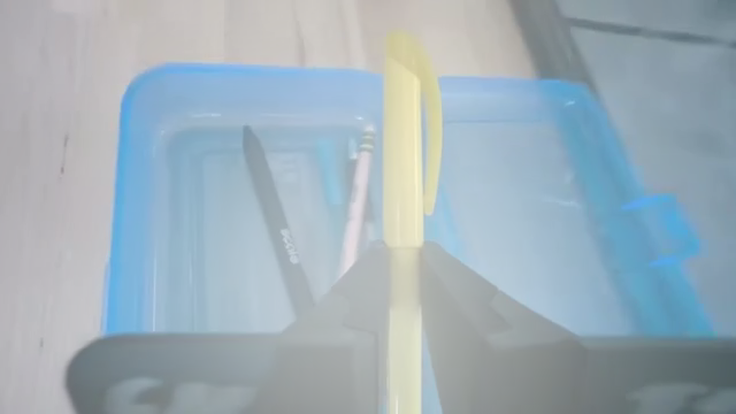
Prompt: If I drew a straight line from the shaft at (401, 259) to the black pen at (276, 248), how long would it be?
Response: 4.4 inches

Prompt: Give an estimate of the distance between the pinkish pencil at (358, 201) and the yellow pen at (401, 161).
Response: 4.4 inches

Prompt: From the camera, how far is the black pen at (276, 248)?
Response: 7.7 inches

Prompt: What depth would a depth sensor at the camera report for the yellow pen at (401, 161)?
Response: 4.2 inches

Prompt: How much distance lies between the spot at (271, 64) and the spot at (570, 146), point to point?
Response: 8.6 inches

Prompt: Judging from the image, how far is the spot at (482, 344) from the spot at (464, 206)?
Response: 7.3 inches

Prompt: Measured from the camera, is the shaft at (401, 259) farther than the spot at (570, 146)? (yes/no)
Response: no

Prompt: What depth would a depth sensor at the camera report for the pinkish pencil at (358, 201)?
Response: 8.5 inches

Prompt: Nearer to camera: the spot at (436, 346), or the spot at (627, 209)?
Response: the spot at (436, 346)

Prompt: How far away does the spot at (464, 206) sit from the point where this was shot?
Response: 9.4 inches

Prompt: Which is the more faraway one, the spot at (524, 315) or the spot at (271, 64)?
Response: the spot at (271, 64)

